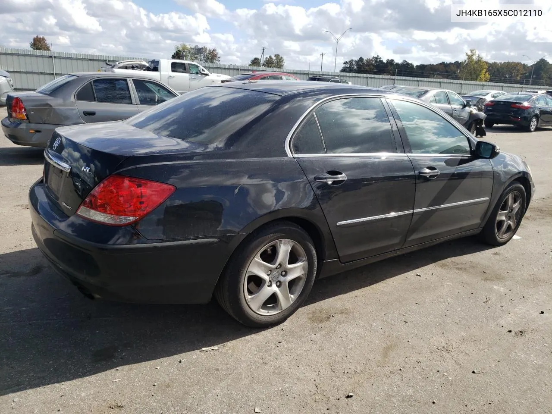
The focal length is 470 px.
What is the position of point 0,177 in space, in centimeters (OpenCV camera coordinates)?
(-412, -45, 709)

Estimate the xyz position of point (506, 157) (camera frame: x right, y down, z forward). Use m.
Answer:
(2.41, -0.52, 4.96)

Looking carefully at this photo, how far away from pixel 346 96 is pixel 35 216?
244 centimetres

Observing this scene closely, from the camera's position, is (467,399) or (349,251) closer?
(467,399)

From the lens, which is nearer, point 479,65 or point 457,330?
point 457,330

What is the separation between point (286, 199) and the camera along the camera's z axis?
121 inches

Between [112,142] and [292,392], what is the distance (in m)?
1.86

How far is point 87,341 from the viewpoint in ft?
9.81

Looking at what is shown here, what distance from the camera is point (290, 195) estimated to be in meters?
3.10

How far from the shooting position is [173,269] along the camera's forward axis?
277 cm

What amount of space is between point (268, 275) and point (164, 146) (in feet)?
3.56

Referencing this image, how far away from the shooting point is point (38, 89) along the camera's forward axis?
8695 mm

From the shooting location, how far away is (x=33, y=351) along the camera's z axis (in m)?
2.84

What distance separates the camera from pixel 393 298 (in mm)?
3879

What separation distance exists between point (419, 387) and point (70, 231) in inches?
87.5

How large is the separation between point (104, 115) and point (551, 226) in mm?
7194

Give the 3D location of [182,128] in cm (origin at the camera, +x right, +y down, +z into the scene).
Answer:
(-67, -56, 339)

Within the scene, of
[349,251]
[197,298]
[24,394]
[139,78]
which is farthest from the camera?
[139,78]

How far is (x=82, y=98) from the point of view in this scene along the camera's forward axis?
8250 millimetres

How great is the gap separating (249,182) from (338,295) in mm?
1449

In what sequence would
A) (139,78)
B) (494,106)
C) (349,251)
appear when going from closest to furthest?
(349,251), (139,78), (494,106)

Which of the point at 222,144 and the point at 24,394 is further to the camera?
the point at 222,144

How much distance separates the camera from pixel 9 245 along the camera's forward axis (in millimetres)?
4402
